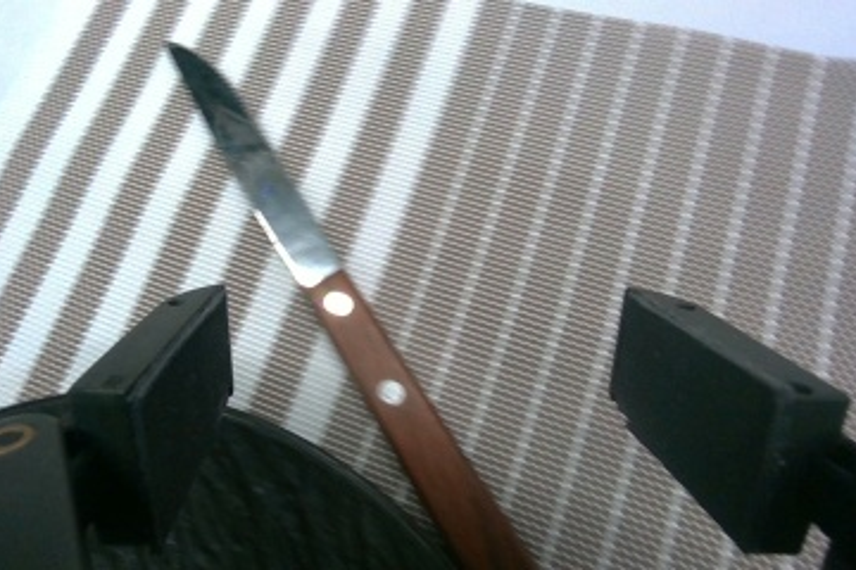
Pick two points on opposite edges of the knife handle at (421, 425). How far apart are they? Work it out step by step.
Physical size ~ 1.3 cm
Edges: (394, 444), (437, 416)
Size in the image = sqrt((437 - 394)**2 + (444 - 416)**2) = 51 px
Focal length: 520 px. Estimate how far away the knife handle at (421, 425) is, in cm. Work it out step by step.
Depth = focal length * physical size / size in the image = 520 * 1.3 / 51 = 13.3 cm
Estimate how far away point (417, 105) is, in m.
0.164
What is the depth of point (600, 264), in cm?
14.4
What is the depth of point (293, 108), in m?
0.169
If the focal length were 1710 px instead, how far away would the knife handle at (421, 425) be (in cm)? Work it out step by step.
Depth = focal length * physical size / size in the image = 1710 * 1.3 / 51 = 43.6 cm
